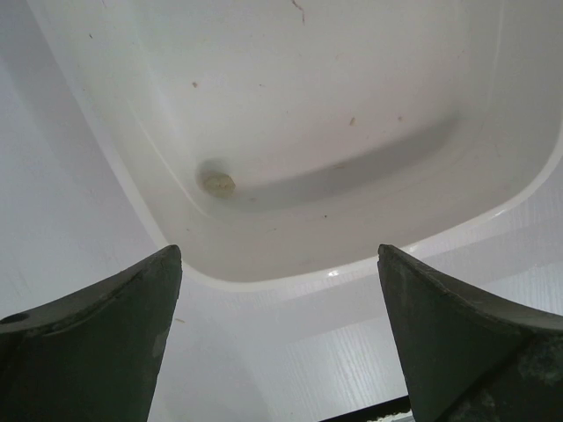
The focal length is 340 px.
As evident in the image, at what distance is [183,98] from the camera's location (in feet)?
0.853

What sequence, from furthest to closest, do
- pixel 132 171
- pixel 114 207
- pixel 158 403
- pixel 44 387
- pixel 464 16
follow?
pixel 158 403, pixel 114 207, pixel 464 16, pixel 132 171, pixel 44 387

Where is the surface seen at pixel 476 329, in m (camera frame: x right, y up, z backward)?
(0.042, -0.026, -0.074)

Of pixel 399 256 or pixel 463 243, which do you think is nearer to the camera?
pixel 399 256

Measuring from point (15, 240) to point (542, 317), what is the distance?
362 millimetres

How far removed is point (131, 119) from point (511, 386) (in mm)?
240

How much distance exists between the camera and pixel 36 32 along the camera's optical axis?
9.65 inches

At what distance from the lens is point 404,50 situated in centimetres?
25.8

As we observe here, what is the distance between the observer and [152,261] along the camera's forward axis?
0.122 metres

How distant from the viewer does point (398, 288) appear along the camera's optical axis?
0.407 feet

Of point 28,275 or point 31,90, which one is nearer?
point 31,90

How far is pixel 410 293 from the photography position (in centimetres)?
11.2

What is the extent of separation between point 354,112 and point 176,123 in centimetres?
14.0

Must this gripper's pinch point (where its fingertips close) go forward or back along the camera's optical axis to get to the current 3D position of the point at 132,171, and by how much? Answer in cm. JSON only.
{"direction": "forward", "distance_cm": 5.6}

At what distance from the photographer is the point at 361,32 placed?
25.2 cm

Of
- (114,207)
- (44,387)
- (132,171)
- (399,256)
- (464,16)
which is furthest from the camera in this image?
(114,207)

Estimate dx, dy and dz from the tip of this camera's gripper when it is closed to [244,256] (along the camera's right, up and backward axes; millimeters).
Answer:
(-27, -15, -104)

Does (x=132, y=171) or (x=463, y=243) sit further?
(x=463, y=243)

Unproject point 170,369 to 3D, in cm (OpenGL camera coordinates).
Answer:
(-11.5, -16.0, -34.4)

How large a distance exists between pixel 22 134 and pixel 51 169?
0.033 metres

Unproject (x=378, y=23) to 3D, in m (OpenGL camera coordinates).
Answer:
(0.070, 0.139, -0.251)

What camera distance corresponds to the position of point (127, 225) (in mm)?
294

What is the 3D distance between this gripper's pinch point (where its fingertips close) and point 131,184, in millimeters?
109

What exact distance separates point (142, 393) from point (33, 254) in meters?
0.260

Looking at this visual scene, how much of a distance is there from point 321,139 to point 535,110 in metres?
0.145

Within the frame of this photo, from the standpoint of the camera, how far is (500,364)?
0.066 metres

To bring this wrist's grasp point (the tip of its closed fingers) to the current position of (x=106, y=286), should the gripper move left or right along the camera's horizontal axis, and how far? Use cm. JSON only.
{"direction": "left", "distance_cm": 4.9}
